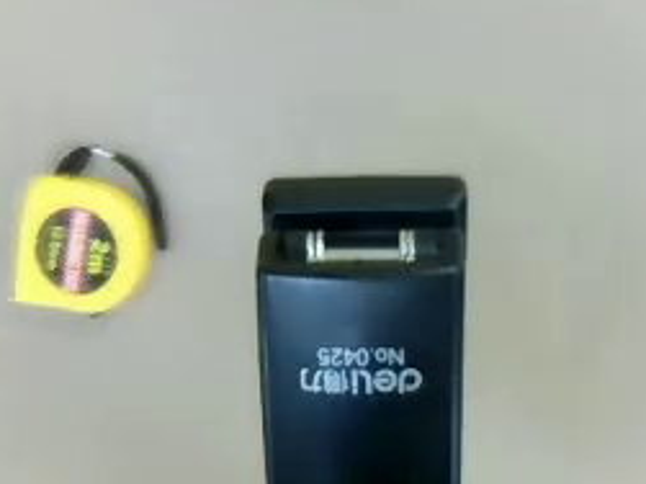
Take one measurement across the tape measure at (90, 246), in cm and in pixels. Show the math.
Actual size ≈ 7.2 cm
Edge pixels: (79, 310), (107, 150)
Size in pixels = √((107 − 79)² + (310 − 150)²) = 162 px
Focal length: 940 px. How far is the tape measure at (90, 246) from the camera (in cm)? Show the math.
Distance from the camera = focal length × actual size / size in pixels = 940 × 7.2 / 162 = 41.8 cm
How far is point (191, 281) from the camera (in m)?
0.425
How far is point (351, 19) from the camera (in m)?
0.395
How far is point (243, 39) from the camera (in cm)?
39.8
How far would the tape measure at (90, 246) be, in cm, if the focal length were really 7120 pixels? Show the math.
Distance from the camera = focal length × actual size / size in pixels = 7120 × 7.2 / 162 = 316.4 cm
